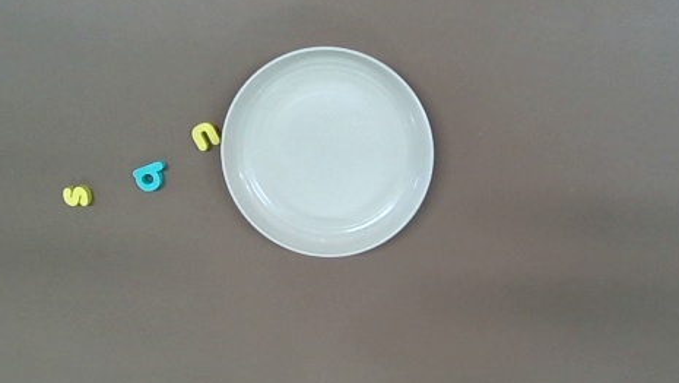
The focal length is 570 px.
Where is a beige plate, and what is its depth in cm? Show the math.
Location: (327, 149)
Edge pixels: (221, 152), (434, 152)
Size in pixels = 434 - 221 = 213 px
Actual size ~ 20.2 cm
Distance = focal length * actual size / size in pixels = 570 * 20.2 / 213 = 54.1 cm
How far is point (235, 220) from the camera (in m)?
0.575
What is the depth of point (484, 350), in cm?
61.5
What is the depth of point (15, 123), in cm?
54.7
